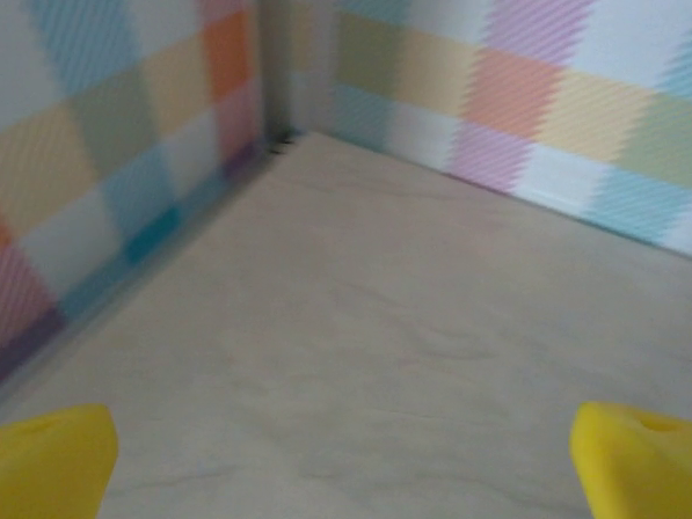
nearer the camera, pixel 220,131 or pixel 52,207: pixel 52,207
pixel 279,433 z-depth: 14 inches
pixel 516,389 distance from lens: 16 inches
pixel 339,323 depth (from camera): 17 inches
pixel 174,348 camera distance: 16 inches
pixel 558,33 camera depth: 18 inches
